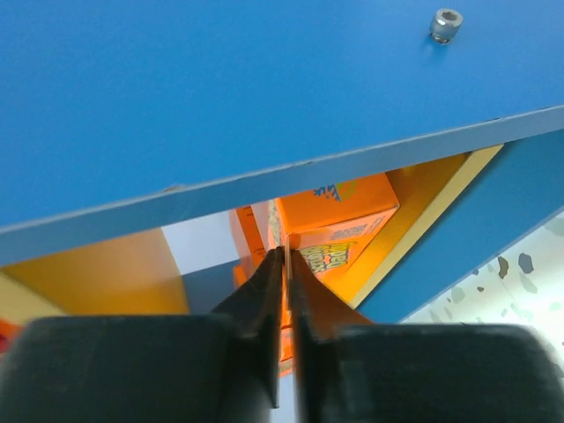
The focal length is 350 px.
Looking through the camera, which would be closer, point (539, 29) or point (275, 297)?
point (275, 297)

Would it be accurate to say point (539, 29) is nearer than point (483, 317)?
Yes

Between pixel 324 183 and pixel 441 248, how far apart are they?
0.904 ft

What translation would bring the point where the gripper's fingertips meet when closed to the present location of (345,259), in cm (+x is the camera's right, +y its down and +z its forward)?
(2.9, 0.3, 2.1)

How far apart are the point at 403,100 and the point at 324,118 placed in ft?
0.076

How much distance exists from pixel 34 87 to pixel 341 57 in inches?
3.03

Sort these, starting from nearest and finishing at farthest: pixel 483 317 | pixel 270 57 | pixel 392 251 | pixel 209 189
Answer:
pixel 209 189 < pixel 270 57 < pixel 392 251 < pixel 483 317

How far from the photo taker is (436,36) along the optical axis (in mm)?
106

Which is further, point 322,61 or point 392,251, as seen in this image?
point 392,251

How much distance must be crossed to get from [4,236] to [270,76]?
6.8cm

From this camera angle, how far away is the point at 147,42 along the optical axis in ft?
0.298

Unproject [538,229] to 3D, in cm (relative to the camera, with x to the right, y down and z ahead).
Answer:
(17.5, 0.9, 24.0)

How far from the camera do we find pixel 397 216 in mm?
148

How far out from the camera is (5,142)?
0.070 m

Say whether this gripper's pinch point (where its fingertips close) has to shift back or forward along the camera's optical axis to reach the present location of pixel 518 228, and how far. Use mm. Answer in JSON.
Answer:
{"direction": "forward", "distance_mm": 91}

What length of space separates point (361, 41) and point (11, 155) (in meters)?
0.093

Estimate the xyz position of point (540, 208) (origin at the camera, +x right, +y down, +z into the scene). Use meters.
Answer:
(0.162, -0.005, 0.221)

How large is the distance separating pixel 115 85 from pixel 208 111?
2.3 centimetres

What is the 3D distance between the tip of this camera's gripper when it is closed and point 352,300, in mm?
89

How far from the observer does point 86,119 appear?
0.076m

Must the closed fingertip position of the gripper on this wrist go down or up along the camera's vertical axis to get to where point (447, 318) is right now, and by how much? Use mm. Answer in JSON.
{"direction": "down", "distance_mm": 88}

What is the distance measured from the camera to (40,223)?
63mm

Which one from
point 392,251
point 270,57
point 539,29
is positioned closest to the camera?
point 270,57

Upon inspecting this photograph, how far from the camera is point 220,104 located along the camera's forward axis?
8.3cm

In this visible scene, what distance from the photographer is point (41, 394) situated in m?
0.030

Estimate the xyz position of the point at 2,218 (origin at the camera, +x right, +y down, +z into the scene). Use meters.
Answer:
(-0.052, 0.000, 0.062)

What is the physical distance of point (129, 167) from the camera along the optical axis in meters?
0.070
